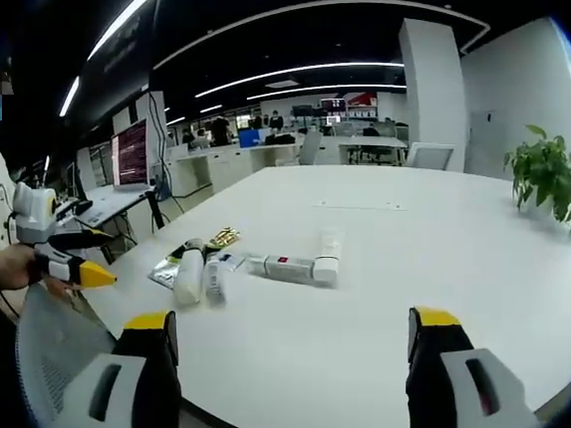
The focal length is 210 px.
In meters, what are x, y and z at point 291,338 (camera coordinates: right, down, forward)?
(0.007, 0.163, 0.240)

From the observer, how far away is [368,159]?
3.560 metres

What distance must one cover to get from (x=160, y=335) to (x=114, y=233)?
121.64 inches

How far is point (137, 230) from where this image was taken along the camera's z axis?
1.876m

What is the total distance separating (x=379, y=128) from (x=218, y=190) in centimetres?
295.9

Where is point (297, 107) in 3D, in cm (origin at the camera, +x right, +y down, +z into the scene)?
(31.1, -293.1, 528.7)

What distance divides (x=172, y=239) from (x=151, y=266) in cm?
13.0

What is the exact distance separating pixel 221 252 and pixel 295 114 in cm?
572.3

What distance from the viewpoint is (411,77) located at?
2.082m

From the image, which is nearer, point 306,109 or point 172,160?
point 172,160

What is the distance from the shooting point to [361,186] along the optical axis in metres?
0.764

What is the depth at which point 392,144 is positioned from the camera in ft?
7.314

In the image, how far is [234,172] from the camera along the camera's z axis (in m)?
2.958

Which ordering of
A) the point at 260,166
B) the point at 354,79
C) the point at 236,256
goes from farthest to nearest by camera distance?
the point at 354,79 > the point at 260,166 > the point at 236,256

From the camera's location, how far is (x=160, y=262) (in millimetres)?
432

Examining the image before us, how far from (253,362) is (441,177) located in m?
1.048

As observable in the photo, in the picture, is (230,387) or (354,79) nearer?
(230,387)

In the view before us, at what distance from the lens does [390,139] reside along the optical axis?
8.833ft

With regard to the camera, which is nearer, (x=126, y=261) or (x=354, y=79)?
(x=126, y=261)

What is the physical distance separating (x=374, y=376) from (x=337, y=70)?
6451 millimetres

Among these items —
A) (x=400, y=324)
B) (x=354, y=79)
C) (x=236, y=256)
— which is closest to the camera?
(x=400, y=324)

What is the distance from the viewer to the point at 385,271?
33.3 cm

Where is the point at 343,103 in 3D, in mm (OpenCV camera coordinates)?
(1466, -2883, 4759)
